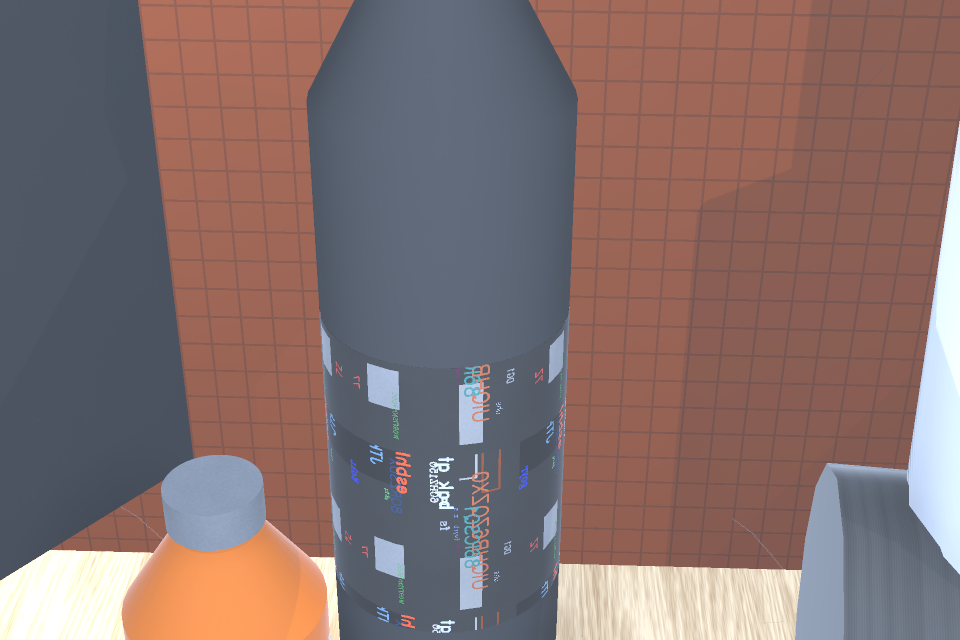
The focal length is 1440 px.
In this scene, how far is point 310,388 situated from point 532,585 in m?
0.186

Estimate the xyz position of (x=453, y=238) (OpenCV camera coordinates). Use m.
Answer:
(-0.008, -0.025, 0.445)

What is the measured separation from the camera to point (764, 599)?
23.74 inches

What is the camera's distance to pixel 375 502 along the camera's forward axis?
506 mm

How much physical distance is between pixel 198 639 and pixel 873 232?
34.9cm

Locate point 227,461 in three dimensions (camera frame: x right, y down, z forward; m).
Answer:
(-0.077, 0.043, 0.438)

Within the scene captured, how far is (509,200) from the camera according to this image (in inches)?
17.50

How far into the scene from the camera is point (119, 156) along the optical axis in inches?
17.20

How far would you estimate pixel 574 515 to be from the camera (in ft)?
2.326

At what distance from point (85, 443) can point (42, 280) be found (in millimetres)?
63

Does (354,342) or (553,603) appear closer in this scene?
(354,342)

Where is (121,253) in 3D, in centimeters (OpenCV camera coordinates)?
(-11.2, -2.1, 45.0)

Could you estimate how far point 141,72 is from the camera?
0.433m

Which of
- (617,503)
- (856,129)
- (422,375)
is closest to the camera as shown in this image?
(422,375)

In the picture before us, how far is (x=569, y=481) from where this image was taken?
698 mm

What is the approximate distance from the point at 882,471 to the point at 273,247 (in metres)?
0.340

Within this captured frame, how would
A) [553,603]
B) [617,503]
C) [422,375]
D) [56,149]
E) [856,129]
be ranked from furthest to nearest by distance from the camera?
[617,503], [856,129], [553,603], [422,375], [56,149]

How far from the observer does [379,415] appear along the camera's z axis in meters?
0.485

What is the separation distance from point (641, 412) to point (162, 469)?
258mm

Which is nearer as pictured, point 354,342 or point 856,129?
point 354,342

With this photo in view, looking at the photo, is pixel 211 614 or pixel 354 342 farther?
pixel 354 342

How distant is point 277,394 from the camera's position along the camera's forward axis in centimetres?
67.9

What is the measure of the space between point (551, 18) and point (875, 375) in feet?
0.745
